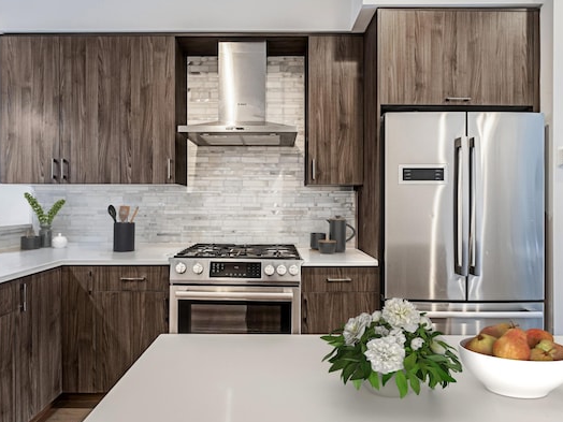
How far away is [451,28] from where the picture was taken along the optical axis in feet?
9.78

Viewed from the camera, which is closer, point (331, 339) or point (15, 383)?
point (331, 339)

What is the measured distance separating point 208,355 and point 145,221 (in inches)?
101

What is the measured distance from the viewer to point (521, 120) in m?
2.83

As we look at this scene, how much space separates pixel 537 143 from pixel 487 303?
3.18ft

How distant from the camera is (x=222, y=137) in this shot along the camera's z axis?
341cm

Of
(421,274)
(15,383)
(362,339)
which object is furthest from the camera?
(421,274)

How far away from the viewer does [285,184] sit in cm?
374

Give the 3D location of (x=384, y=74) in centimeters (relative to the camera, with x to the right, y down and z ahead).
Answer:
(62, -83, 297)

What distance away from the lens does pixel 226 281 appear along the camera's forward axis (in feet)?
9.67

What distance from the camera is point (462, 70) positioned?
2.98m

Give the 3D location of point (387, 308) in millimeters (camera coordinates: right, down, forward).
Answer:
(226, 210, 1053)

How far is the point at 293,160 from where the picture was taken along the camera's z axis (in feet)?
12.3

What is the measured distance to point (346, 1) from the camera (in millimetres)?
3290

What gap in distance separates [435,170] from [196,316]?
5.49 ft

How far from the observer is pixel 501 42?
9.79 feet

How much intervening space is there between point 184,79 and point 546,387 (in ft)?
10.6

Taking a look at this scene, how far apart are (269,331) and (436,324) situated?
98 centimetres

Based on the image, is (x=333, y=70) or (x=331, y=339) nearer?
(x=331, y=339)

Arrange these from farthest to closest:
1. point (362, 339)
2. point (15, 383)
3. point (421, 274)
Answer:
point (421, 274), point (15, 383), point (362, 339)

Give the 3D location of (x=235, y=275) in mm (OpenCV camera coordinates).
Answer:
(-280, 394, 2954)

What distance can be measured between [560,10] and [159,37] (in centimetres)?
250
